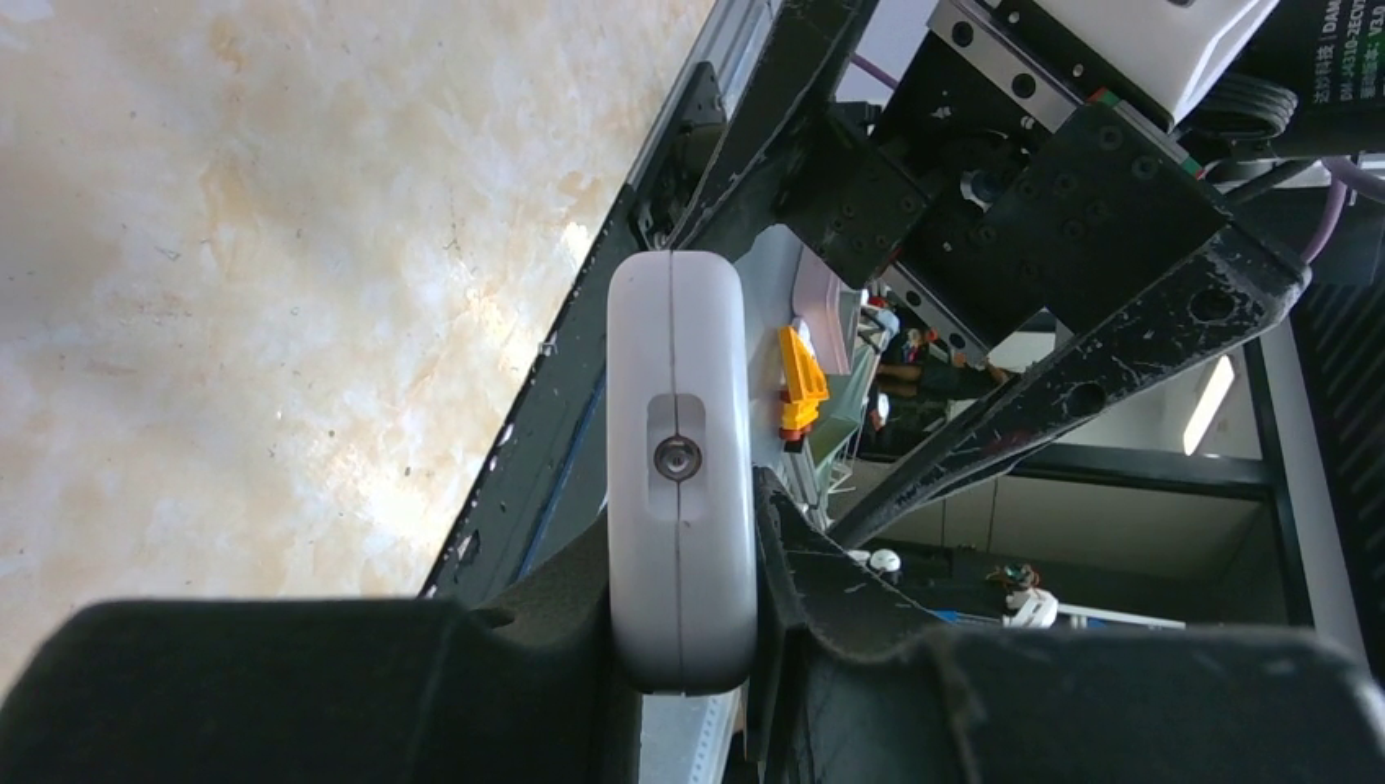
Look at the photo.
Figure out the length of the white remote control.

about 0.051 m

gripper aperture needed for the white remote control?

about 0.016 m

